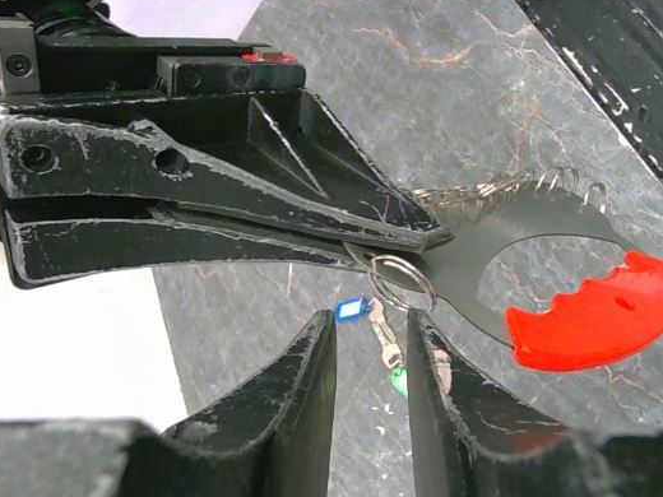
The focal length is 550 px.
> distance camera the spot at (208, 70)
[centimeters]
17.6 cm
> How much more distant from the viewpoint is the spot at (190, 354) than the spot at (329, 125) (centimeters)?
66.4 cm
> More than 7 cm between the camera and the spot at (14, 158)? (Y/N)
Y
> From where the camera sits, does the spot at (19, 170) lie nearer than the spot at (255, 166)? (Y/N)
Y
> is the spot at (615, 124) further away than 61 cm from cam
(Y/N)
N
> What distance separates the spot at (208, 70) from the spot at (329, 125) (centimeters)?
4.2 cm
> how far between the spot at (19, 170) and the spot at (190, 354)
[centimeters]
74.2 cm
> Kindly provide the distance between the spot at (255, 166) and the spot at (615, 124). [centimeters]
35.6 cm
